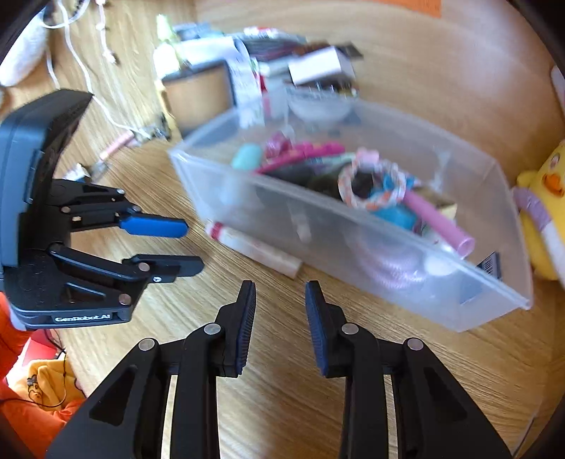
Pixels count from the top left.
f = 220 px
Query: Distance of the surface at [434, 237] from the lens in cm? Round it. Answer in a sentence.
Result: Seen from the camera, the surface at [434, 237] lies at a depth of 11 centimeters.
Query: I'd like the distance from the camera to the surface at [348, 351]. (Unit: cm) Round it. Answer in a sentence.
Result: From where the picture was taken, the surface at [348, 351] is about 7 centimeters away.
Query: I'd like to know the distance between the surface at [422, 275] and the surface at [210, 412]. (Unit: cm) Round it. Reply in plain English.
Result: Straight-line distance, the surface at [422, 275] to the surface at [210, 412]: 11 centimeters.
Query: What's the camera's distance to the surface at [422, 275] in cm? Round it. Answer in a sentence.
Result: In this image, the depth of the surface at [422, 275] is roughly 10 centimeters.
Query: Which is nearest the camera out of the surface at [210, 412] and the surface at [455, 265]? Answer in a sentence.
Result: Depth-wise, of the surface at [210, 412] and the surface at [455, 265], the nearer is the surface at [210, 412].
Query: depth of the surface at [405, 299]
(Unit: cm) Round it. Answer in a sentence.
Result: Seen from the camera, the surface at [405, 299] lies at a depth of 13 centimeters.
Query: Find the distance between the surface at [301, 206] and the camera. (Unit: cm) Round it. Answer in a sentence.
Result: In this image, the depth of the surface at [301, 206] is roughly 11 centimeters.
